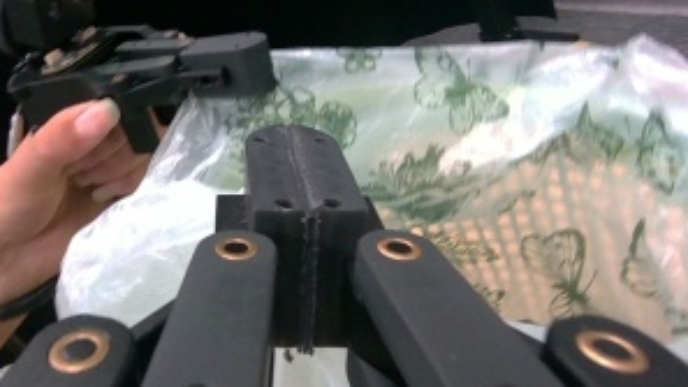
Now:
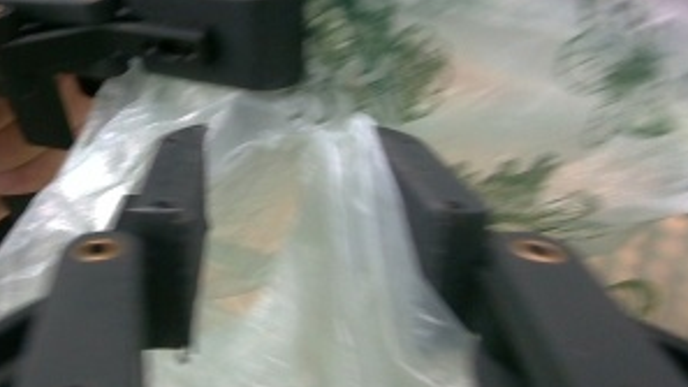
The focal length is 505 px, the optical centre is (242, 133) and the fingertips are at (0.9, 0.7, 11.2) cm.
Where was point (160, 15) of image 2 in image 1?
[199, 65]
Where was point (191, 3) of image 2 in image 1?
[213, 56]
